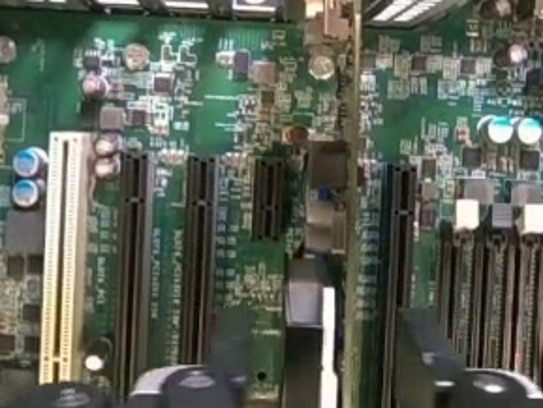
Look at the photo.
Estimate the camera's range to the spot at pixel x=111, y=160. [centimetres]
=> Approximately 23.4 cm.
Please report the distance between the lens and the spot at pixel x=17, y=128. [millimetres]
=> Depth: 239 mm.
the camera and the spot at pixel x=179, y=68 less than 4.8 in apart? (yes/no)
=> No.
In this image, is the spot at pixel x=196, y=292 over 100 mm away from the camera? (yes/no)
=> Yes.
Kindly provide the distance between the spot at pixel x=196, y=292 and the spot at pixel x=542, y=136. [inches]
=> The distance is about 4.9 in.
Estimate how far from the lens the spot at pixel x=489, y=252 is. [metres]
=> Maybe 0.243 m.
